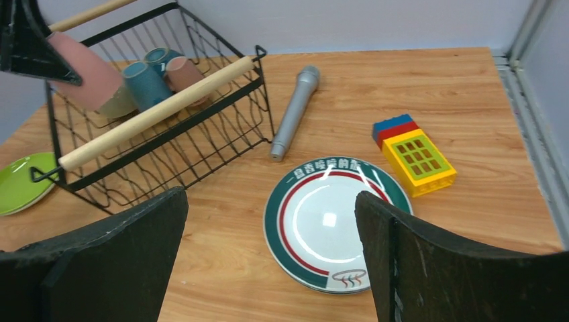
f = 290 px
Operator: Please say distance from gripper finger tip until the white plate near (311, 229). (Unit: centimetres) Round it. Say it as you would aloud.
Robot: twenty-eight centimetres
